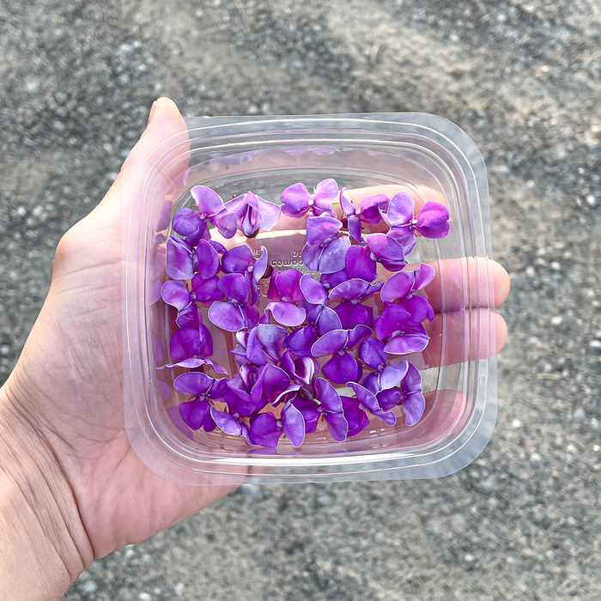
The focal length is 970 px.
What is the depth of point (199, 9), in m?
0.425
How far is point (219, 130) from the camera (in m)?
0.346
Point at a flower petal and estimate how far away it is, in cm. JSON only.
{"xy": [293, 424], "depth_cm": 32.8}
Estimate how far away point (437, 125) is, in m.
0.346
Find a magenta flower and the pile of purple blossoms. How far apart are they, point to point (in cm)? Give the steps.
Magenta flower: pixel (417, 223), depth: about 34.0 cm
Pile of purple blossoms: pixel (300, 313), depth: about 33.8 cm
Offset in the image plane: about 5.2 cm
Depth offset = 34.0 - 33.8 = 0.2 cm
Straight-line distance = sqrt(offset in the image plane^2 + depth offset^2) = sqrt(5.2^2 + 0.2^2) = 5.2 cm
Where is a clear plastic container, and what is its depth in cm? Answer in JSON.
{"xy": [267, 175], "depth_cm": 36.7}
